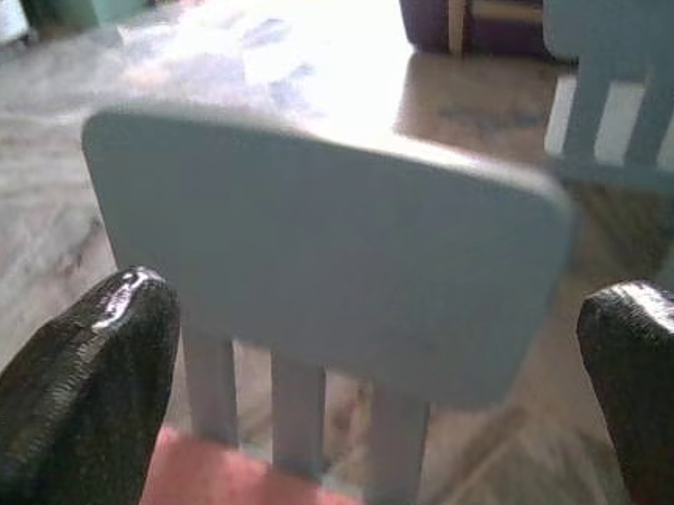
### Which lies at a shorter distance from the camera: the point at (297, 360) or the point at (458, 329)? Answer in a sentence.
The point at (458, 329) is closest.

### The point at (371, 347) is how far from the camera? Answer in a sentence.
It's about 47.0 centimetres away.

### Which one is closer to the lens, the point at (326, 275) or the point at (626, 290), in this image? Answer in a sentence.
That's the point at (626, 290).

